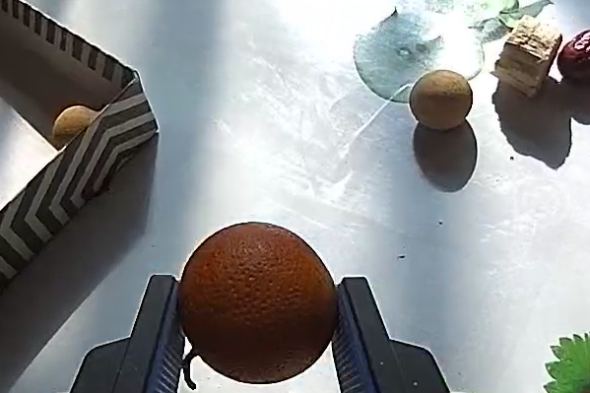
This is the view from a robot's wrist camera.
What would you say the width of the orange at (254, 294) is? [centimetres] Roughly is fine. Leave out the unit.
3
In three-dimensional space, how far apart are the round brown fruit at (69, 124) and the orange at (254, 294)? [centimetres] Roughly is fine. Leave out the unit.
17
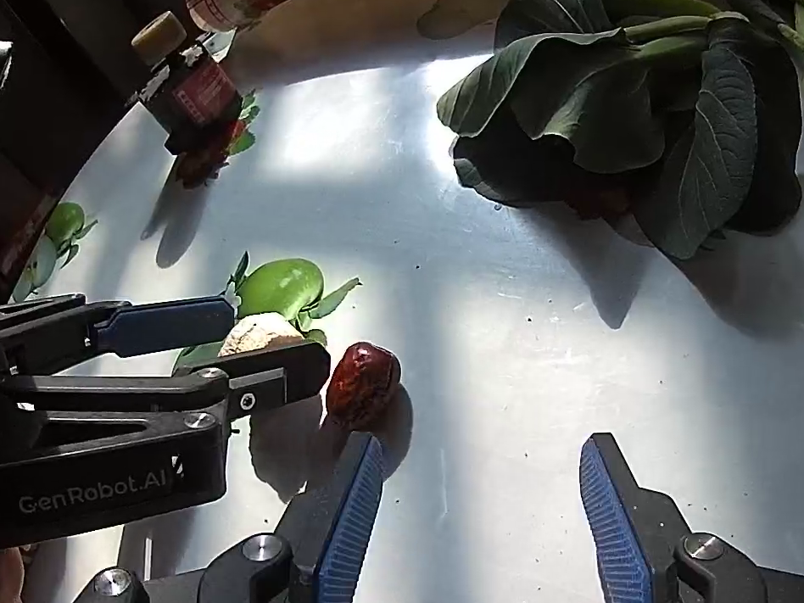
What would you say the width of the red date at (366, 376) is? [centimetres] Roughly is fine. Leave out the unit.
2
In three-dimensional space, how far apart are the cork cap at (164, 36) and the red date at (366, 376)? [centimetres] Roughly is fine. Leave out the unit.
27
